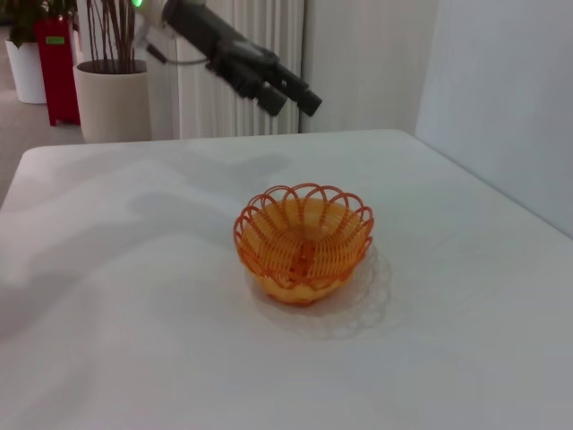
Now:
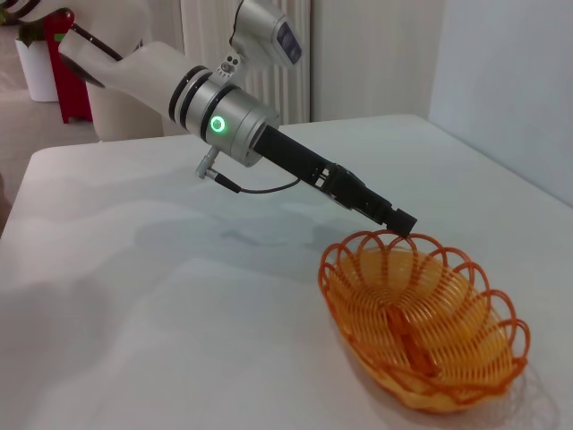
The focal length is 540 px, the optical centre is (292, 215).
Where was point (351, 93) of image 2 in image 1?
[339, 107]
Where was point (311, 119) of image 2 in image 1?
[298, 131]
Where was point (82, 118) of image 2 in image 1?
[70, 121]
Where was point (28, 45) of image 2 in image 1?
[18, 46]
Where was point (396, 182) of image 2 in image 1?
[379, 192]
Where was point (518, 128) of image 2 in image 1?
[498, 145]
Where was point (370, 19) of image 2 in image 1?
[360, 35]
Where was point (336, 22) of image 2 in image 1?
[326, 38]
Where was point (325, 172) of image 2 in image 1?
moved
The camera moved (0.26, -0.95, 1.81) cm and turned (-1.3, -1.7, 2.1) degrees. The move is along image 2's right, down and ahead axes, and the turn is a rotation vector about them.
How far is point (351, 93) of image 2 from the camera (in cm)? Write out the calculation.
Match in image 1: (339, 107)
Lens distortion: small
Corrected for the turn = (339, 107) rotated by (1.3, 1.7, -2.1) degrees = (351, 92)
Shift in y = 92 − 93 = -1 px, too small to triangulate
Depth by eye ≈ 148.2 cm
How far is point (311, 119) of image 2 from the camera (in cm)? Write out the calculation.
Match in image 1: (298, 131)
Lens distortion: small
Corrected for the turn = (298, 131) rotated by (1.3, 1.7, -2.1) degrees = (311, 118)
Shift in y = 118 − 119 = -1 px, too small to triangulate
Depth by eye ≈ 185.6 cm
